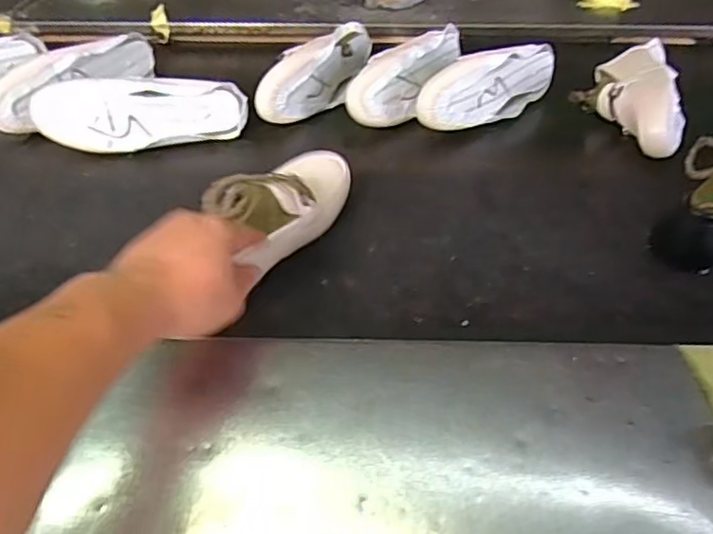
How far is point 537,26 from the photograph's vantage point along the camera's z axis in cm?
109.8

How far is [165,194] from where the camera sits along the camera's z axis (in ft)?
2.312

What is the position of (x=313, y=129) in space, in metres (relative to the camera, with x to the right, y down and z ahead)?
(-0.057, -0.183, 0.820)

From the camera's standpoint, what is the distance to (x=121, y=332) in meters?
0.325

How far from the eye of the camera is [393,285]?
1.913 feet

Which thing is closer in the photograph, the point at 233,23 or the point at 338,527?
the point at 338,527

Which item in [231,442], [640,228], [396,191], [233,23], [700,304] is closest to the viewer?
[231,442]

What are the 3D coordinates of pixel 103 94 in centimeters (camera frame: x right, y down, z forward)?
(-30.0, -20.5, 73.4)

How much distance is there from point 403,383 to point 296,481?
0.327 feet

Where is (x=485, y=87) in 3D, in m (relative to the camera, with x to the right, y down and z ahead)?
(0.162, -0.224, 0.773)

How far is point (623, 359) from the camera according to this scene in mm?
457

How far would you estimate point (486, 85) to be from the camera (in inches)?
30.40

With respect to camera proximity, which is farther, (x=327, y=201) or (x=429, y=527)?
(x=327, y=201)

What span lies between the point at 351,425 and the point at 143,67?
2.275 feet

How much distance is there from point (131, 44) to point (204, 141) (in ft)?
0.742

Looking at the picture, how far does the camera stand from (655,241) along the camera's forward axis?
61.7 cm

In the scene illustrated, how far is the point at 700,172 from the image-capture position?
60.9 cm

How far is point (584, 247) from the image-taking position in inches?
24.39

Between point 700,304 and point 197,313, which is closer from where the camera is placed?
point 197,313

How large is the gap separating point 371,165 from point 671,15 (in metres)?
0.776

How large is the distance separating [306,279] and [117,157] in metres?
0.330

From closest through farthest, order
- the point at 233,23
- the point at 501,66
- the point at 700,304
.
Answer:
the point at 700,304 < the point at 501,66 < the point at 233,23

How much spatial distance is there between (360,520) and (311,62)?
607mm
